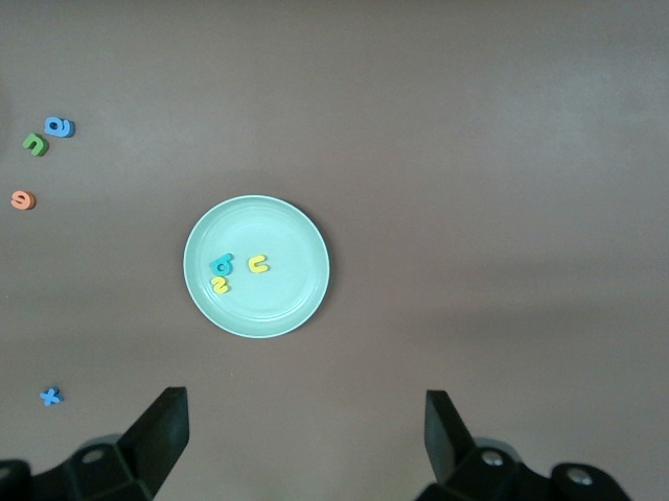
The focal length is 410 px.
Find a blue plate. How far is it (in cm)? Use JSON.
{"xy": [268, 303], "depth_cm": 57.8}
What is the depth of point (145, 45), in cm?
52.5
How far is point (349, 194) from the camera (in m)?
0.55
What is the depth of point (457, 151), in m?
0.54
